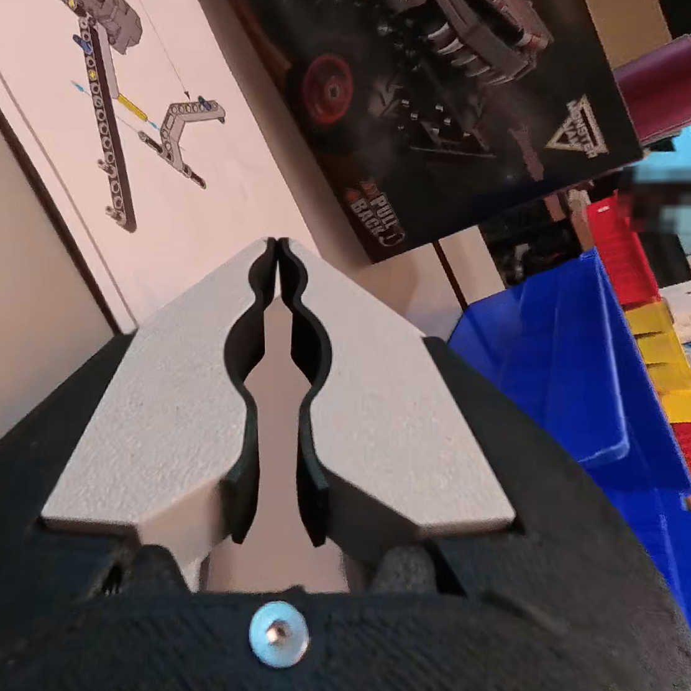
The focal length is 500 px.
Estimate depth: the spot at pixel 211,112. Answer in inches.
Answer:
7.8 in
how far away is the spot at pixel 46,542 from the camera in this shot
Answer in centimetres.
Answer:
6.0 cm
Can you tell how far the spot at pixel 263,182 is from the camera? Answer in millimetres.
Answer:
221 mm
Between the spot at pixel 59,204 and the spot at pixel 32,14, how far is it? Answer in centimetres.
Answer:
6.5 cm
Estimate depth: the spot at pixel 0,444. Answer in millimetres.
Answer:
69 mm
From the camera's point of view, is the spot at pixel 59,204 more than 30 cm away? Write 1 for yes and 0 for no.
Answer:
0
